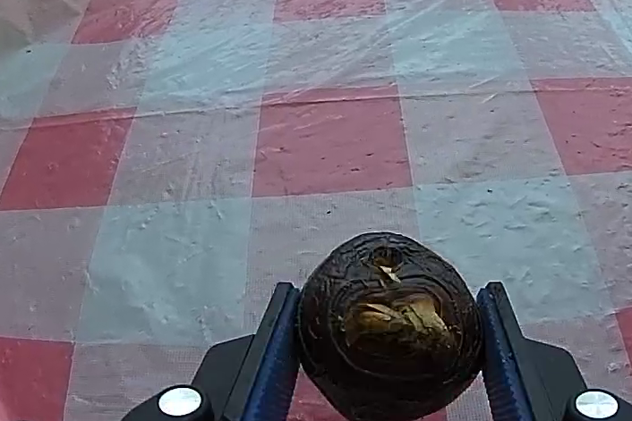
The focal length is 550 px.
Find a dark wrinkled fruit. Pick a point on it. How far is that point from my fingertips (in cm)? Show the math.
Where the fingertips would meet: at (391, 308), depth ≈ 13.1 cm
Dark wrinkled fruit: at (390, 343), depth ≈ 10.1 cm
Forward = object depth - fingertip depth = 10.1 - 13.1 = -3.0 cm
Right of the fingertips ≈ 0.0 cm
Down from the fingertips ≈ -0.1 cm
Straight-line distance = sqrt(forward^2 + right^2 + down^2) = sqrt((-3.0)^2 + 0.0^2 + (-0.1)^2) = 3.0 cm
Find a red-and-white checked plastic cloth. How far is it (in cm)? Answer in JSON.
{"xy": [600, 12], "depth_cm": 27.3}
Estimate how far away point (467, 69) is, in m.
0.237
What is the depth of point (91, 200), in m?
0.187
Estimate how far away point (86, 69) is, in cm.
24.2
